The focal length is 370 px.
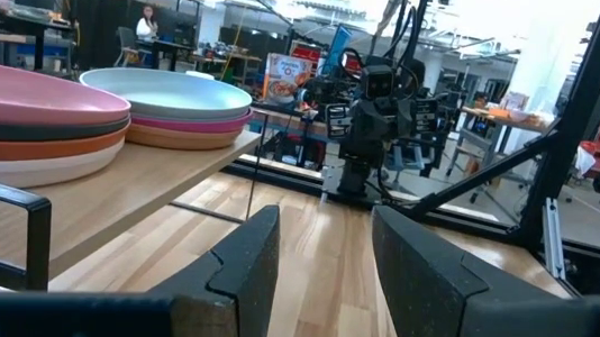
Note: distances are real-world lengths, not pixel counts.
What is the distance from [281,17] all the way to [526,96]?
3.103 metres

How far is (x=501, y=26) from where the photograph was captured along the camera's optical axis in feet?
14.248

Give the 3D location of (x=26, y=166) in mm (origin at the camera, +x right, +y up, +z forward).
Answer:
(-166, 1, 217)

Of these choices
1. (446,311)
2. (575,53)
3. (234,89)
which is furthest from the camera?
(575,53)

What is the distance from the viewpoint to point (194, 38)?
452.0 cm

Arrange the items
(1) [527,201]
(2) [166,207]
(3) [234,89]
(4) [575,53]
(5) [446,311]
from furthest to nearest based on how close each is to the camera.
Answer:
(4) [575,53]
(1) [527,201]
(2) [166,207]
(3) [234,89]
(5) [446,311]

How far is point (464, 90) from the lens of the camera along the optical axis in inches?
180.21

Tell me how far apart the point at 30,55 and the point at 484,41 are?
17.083 ft

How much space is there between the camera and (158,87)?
499 millimetres

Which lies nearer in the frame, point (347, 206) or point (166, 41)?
point (347, 206)

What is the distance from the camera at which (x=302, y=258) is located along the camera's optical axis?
51.7 centimetres

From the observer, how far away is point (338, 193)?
766mm

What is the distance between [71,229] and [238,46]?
15.417 feet

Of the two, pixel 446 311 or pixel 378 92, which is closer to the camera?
pixel 446 311

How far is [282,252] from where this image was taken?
0.523m

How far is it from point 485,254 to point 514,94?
4.293 meters

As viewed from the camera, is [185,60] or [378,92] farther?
[185,60]

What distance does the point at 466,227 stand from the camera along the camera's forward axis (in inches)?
29.60

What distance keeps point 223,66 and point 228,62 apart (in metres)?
0.114

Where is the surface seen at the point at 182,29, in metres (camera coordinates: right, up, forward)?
(-1.465, 1.732, 4.476)

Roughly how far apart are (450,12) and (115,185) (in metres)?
5.023

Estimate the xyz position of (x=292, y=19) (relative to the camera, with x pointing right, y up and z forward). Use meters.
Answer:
(-0.091, 1.850, 4.470)

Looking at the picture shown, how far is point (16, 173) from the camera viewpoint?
8.48 inches
